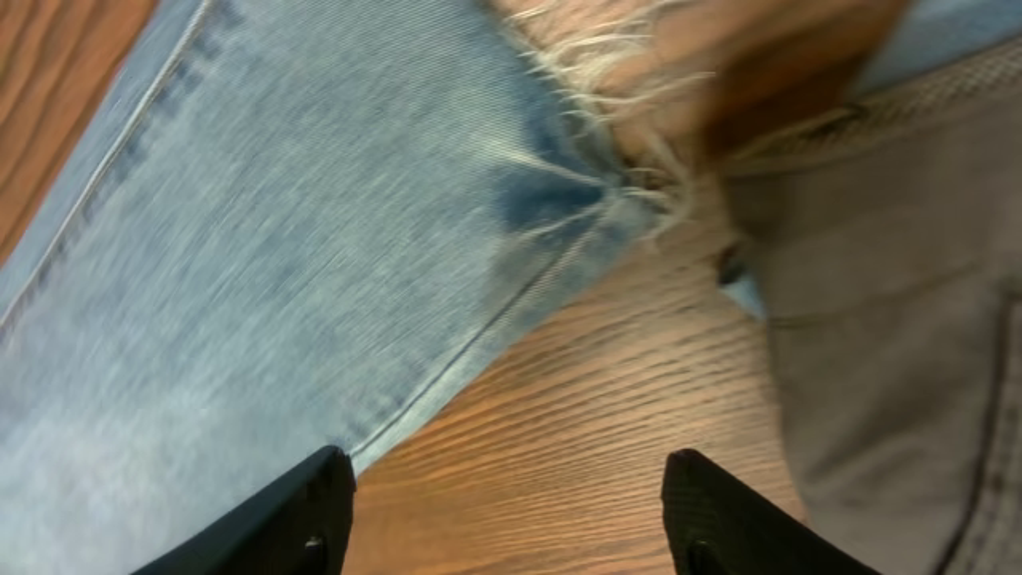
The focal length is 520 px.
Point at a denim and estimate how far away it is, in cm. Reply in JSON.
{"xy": [339, 202], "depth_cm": 15.9}
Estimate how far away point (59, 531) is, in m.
0.348
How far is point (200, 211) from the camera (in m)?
0.177
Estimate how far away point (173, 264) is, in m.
0.193
